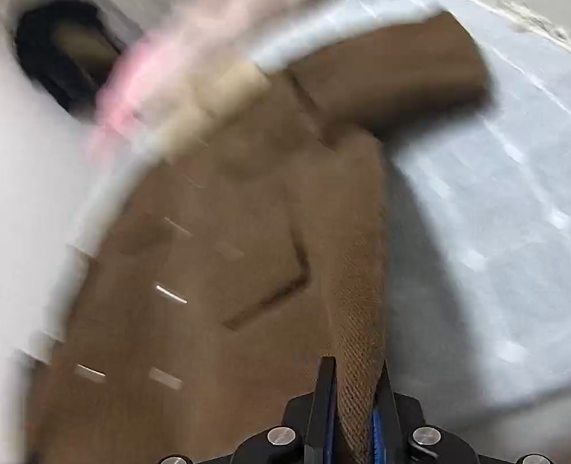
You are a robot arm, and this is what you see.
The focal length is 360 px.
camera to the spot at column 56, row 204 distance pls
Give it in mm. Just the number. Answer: 1634
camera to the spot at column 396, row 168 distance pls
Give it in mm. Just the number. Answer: 307
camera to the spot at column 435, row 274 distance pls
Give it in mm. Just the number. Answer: 234
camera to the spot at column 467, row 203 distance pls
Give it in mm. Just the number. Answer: 246
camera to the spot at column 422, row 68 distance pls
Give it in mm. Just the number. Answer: 282
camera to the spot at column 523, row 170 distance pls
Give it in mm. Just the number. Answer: 226
